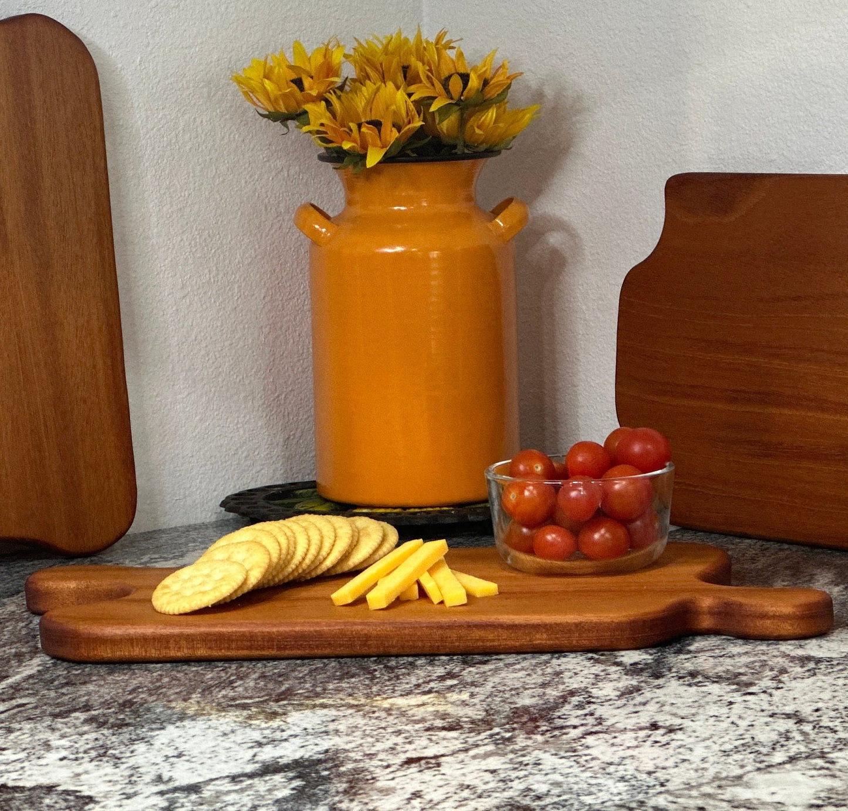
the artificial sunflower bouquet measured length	17 centimetres
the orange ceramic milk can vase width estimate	11 centimetres
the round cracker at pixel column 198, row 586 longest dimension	5 centimetres
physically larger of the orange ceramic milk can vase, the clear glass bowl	the orange ceramic milk can vase
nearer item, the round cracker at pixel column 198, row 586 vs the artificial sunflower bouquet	the round cracker
